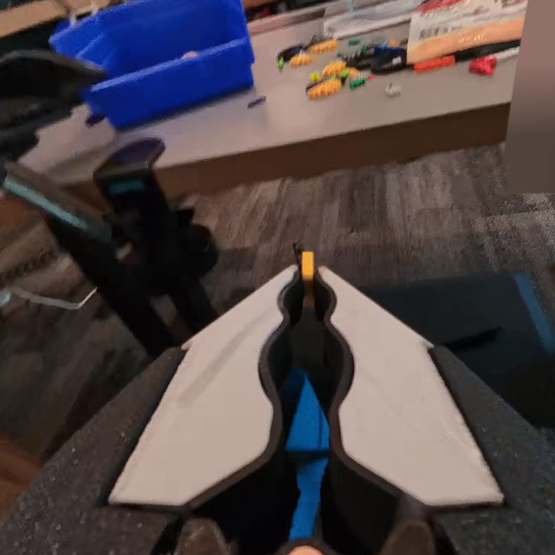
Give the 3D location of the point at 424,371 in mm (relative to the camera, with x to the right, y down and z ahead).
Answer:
(33, 21, 84)

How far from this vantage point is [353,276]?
1332mm

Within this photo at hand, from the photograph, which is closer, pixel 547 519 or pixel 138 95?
pixel 547 519

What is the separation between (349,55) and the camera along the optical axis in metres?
0.53

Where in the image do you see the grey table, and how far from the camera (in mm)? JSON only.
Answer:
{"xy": [229, 131], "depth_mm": 433}

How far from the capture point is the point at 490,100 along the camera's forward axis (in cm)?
32.1

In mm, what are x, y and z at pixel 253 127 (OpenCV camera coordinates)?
(-20, -145, 422)

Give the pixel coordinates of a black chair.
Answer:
(32, 126)

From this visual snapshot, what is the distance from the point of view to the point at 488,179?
1.55 m

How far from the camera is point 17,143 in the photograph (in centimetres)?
38.4

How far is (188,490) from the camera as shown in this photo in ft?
0.21

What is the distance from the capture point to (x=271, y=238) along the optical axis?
1656 millimetres

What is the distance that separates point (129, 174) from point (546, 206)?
1.41 meters

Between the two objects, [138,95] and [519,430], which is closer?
[519,430]

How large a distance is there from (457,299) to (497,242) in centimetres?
31.2

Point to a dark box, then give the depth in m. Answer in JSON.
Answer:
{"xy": [488, 333], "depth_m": 0.979}

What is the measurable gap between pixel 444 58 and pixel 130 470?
465 mm

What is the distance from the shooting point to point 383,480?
0.203 feet

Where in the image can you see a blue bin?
(166, 53)

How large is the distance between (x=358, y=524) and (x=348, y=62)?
52.2 cm
